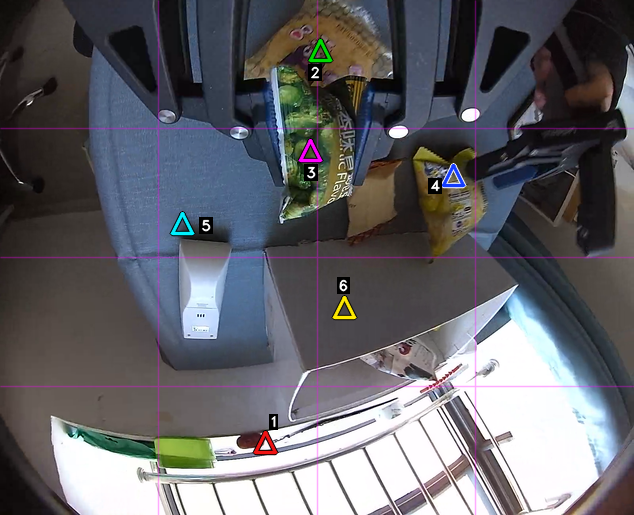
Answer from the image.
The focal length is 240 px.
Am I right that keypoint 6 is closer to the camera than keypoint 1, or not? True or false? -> True.
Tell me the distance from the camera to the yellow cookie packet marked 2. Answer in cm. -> 11
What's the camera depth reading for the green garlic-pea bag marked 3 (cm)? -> 9
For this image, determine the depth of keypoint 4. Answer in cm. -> 19
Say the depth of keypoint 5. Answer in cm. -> 17
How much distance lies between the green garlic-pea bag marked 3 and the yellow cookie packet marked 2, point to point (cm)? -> 8
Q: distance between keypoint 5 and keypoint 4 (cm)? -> 24
